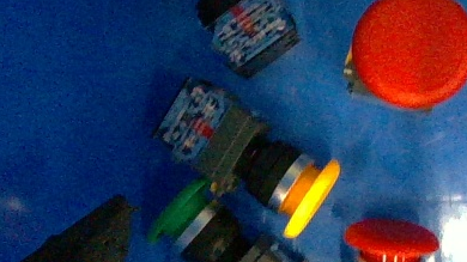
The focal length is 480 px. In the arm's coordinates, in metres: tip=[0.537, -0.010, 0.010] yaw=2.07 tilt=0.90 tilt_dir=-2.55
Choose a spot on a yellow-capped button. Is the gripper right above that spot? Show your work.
Yellow-capped button: pixel (311, 197)
Going straight down, the gripper lands at: (327, 258)
Gap right in the picture ~ -0.005 m
Gap up in the picture ~ 0.020 m
Picture right, in the arm's axes = (cos(yaw), sin(yaw)) = (cos(2.07), sin(2.07)) = (-0.479, 0.878)
Picture up, in the arm's axes = (-sin(yaw), cos(yaw)) = (-0.878, -0.479)
Move = gap right * picture right + gap up * picture up = -0.005 * (-0.479, 0.878) + 0.020 * (-0.878, -0.479) = (-0.015, -0.014) m
Goal = tip + move = (0.537, -0.010) + (-0.015, -0.014) = (0.522, -0.024) m
Distance to move = sqrt((-0.015)**2 + (-0.014)**2) = 0.021 m
Lined up (within 0.02 m)? 0.021 >= 0.02, so no
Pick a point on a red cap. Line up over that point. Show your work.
Red cap: pixel (413, 49)
Going straight down, the gripper lands at: (327, 258)
Gap right in the picture ~ 0.027 m
Gap up in the picture ~ 0.051 m
Picture right, in the arm's axes = (cos(yaw), sin(yaw)) = (cos(2.07), sin(2.07)) = (-0.479, 0.878)
Picture up, in the arm's axes = (-sin(yaw), cos(yaw)) = (-0.878, -0.479)
Move = gap right * picture right + gap up * picture up = 0.027 * (-0.479, 0.878) + 0.051 * (-0.878, -0.479) = (-0.058, -0.001) m
Goal = tip + move = (0.537, -0.010) + (-0.058, -0.001) = (0.479, -0.011) m
Distance to move = sqrt((-0.058)**2 + (-0.001)**2) = 0.058 m
Lined up to begin with (within 0.02 m)? 0.058 >= 0.02, so no
